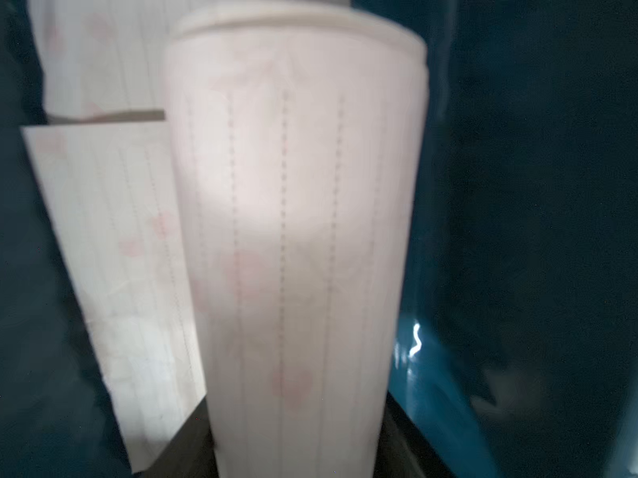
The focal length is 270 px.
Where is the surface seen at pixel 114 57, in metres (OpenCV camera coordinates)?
(-0.064, -0.053, 0.080)

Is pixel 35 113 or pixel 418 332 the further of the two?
pixel 418 332

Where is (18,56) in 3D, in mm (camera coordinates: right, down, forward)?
(-89, -50, 72)

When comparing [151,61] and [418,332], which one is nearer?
[151,61]

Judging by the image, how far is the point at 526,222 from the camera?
7.4cm

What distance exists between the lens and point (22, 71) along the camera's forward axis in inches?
2.91

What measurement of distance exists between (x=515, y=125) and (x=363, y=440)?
8.4 centimetres

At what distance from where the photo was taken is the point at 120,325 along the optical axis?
9.9 centimetres

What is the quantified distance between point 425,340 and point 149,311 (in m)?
0.112

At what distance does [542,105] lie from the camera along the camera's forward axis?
0.220 feet

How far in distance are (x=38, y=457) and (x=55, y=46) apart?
0.129 metres

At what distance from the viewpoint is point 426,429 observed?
0.400 feet

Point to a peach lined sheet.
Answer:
(292, 207)

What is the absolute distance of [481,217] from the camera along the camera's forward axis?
0.087 meters

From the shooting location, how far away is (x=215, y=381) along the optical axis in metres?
0.059

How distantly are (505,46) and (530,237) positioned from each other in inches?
1.88

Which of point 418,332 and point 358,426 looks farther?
point 418,332

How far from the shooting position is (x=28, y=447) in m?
0.082
